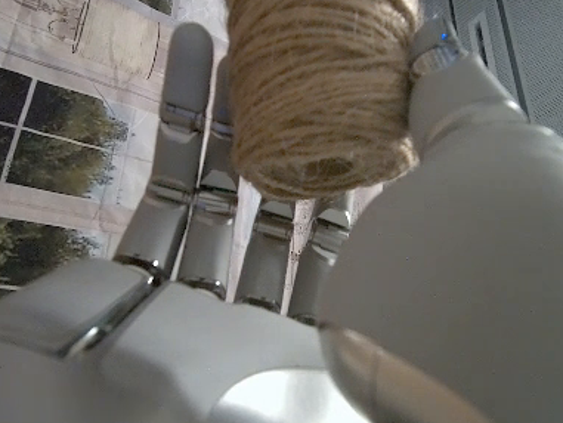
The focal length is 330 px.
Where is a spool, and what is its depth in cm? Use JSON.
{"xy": [322, 19], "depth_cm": 9.0}
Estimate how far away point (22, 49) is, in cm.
46.0
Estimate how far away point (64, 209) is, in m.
0.44
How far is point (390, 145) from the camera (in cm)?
9.4
